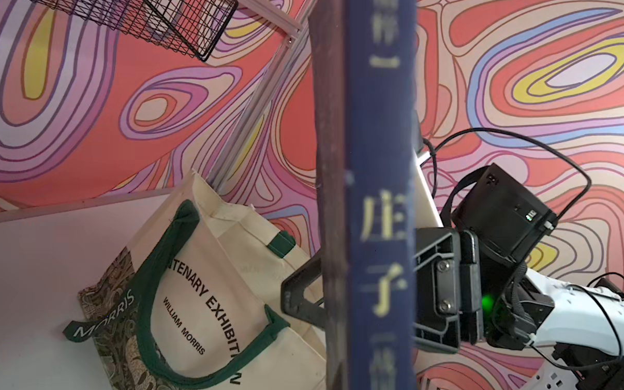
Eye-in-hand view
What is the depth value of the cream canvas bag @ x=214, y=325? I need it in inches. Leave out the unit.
16.8
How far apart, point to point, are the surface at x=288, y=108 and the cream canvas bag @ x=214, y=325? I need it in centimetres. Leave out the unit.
59.1
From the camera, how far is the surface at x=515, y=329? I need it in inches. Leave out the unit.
11.0
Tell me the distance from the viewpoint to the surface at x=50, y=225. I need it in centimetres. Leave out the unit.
63.1
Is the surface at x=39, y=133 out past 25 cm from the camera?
yes
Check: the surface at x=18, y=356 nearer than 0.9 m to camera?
yes
